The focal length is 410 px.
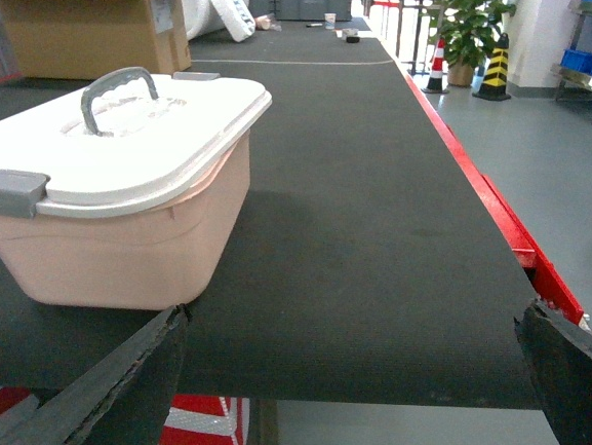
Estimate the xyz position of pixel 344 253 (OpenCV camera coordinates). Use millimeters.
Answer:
(59, 38, 507)

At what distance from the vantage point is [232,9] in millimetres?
2026

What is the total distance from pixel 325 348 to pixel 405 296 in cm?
10.7

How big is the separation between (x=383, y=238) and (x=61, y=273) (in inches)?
14.21

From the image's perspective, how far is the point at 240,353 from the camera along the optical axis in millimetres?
397

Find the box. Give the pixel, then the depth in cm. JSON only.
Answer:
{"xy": [123, 225], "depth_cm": 33.7}

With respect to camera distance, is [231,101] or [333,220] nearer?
[231,101]

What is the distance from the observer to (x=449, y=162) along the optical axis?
2.444ft

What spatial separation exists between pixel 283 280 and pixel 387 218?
195 millimetres

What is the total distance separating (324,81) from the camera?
1310 mm

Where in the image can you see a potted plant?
(471, 14)

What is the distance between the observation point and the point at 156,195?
1.002ft

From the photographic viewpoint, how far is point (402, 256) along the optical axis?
0.498 meters

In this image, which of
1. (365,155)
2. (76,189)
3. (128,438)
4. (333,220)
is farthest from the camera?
(365,155)

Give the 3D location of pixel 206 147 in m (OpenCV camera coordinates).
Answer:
(-0.079, -0.067, 0.370)

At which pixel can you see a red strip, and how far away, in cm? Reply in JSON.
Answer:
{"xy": [491, 204], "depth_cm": 60.8}

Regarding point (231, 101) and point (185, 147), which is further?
point (231, 101)

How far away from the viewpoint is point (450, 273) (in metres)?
0.468

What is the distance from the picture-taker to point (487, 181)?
26.24 inches

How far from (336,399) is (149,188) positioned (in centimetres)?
25.6
